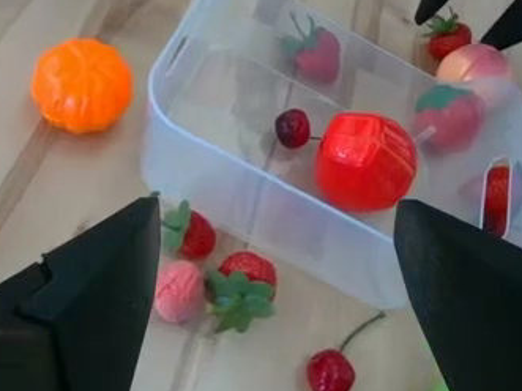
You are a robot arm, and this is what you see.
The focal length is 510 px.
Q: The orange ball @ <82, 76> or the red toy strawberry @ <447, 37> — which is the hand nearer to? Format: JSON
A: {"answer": "orange ball"}
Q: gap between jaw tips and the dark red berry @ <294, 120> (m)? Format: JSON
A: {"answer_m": 0.21}
